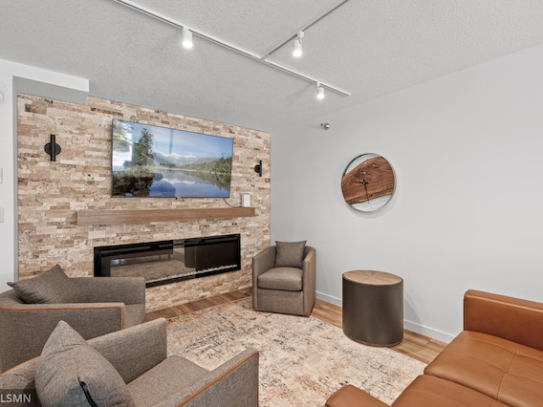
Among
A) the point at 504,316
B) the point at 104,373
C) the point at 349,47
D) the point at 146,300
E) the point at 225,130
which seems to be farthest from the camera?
the point at 225,130

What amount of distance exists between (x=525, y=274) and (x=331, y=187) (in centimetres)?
221

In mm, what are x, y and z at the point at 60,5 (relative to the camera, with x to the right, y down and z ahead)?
(-1317, -1240, 1790)

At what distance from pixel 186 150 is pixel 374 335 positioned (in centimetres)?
319

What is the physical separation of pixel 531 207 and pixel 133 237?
4.12m

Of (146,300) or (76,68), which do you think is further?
(146,300)

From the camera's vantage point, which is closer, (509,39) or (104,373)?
(104,373)

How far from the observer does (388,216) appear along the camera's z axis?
3305mm

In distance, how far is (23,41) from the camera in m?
2.19

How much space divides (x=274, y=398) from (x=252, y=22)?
2676mm

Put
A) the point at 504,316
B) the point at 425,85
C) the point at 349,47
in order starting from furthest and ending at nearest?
the point at 425,85, the point at 349,47, the point at 504,316

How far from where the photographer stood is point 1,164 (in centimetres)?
249

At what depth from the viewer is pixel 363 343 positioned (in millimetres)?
2804

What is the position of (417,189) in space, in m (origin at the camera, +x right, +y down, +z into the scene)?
(1.59, -0.15, 3.06)

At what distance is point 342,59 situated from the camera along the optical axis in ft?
8.10

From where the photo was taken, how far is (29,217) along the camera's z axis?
293 centimetres

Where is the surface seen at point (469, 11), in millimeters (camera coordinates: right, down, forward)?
(1316, -1270, 1859)

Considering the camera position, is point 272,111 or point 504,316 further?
point 272,111

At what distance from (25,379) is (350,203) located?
331 centimetres

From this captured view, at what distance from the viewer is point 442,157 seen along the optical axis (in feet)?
9.42

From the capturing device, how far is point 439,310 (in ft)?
9.49

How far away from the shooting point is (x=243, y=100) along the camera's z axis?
11.3 feet

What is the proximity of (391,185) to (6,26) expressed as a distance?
3624mm
